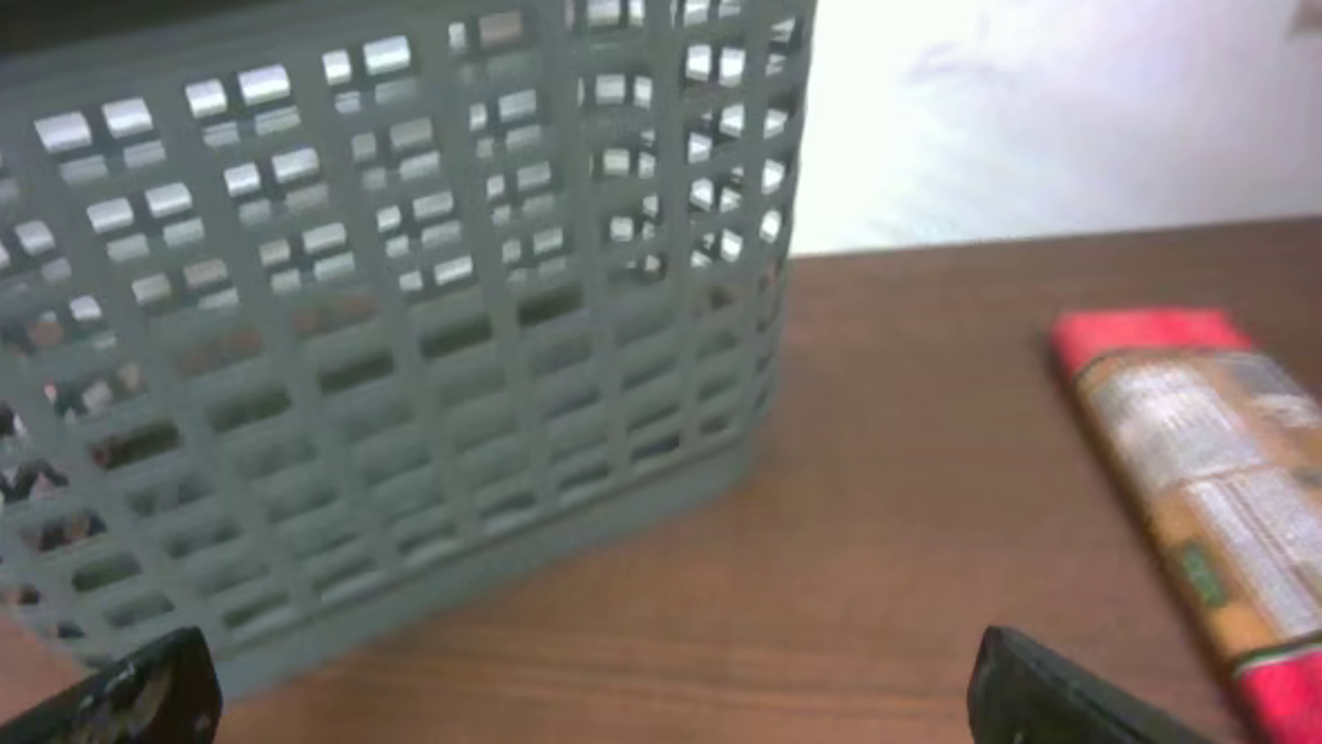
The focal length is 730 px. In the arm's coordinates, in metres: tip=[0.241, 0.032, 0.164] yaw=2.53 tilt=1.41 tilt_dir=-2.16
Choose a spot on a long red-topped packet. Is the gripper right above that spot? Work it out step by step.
Long red-topped packet: pixel (1204, 421)
Where the gripper would land: below the image
Offset right in the image ≈ 0.251 m
Offset up in the image ≈ 0.205 m
Image right, in the arm's axes = (cos(yaw), sin(yaw)) = (cos(2.53), sin(2.53)) = (-0.819, 0.574)
Image up, in the arm's axes = (-sin(yaw), cos(yaw)) = (-0.574, -0.819)
Move = offset right × image right + offset up × image up = 0.251 × (-0.819, 0.574) + 0.205 × (-0.574, -0.819) = (-0.323, -0.024) m
Goal = tip + move = (0.241, 0.032) + (-0.323, -0.024) = (-0.082, 0.008) m
Distance to move = √((-0.323)² + (-0.024)²) = 0.324 m
Lined up (within 0.02 m)? 0.324 ≥ 0.02, so no
